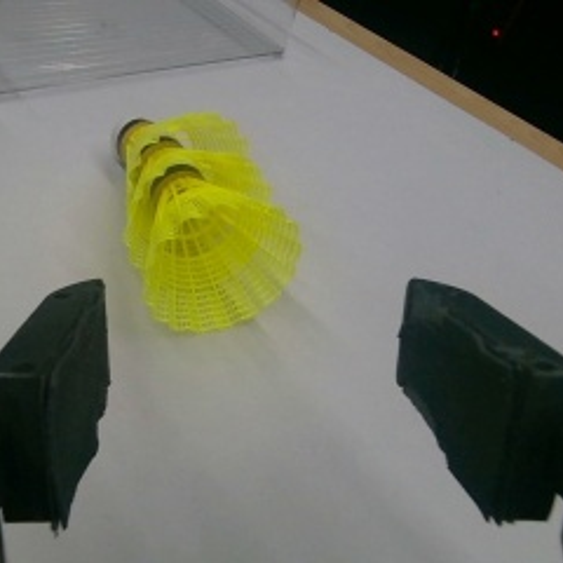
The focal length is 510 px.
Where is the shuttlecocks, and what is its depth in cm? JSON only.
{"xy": [207, 231], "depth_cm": 21.8}
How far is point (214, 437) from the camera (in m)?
0.18
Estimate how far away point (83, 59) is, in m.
0.33
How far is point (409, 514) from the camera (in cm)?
17.7
